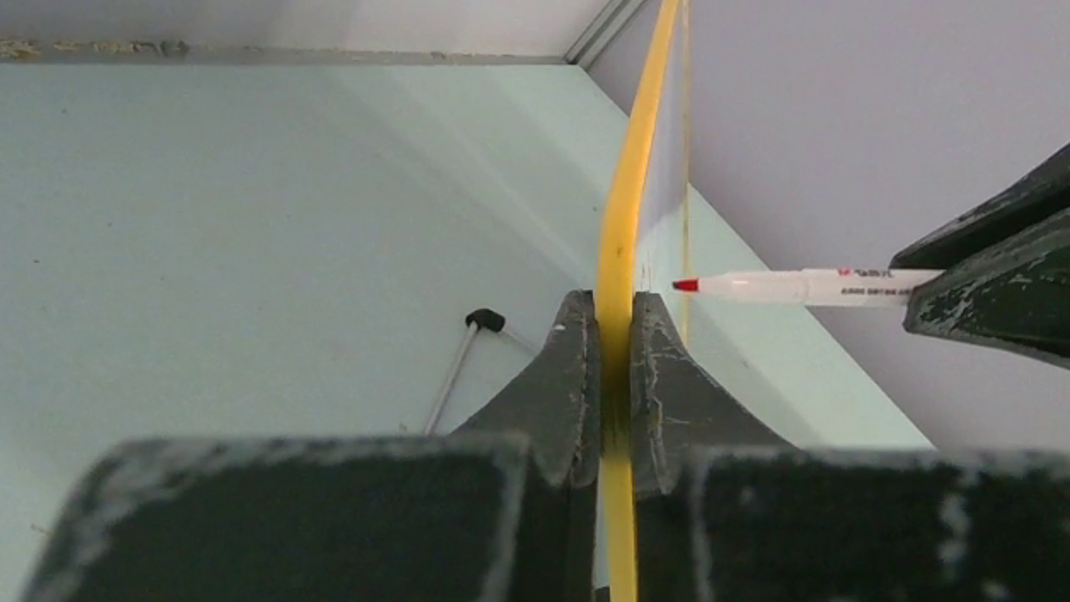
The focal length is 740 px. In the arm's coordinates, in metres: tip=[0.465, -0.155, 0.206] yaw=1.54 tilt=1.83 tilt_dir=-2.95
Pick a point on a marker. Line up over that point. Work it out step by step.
Marker: pixel (813, 287)
Where the gripper would land: below the picture
Gap right in the picture: about 0.058 m
Gap up in the picture: about 0.046 m
Picture right, in the arm's axes = (cos(yaw), sin(yaw)) = (cos(1.54), sin(1.54)) = (0.031, 1.000)
Picture up, in the arm's axes = (-sin(yaw), cos(yaw)) = (-1.000, 0.031)
Move = gap right * picture right + gap up * picture up = 0.058 * (0.031, 1.000) + 0.046 * (-1.000, 0.031) = (-0.044, 0.059) m
Target = tip + move = (0.465, -0.155) + (-0.044, 0.059) = (0.421, -0.096) m
Length of the move = sqrt((-0.044)^2 + 0.059^2) = 0.074 m
Already lined up (within 0.02 m)? 0.074 >= 0.02, so no
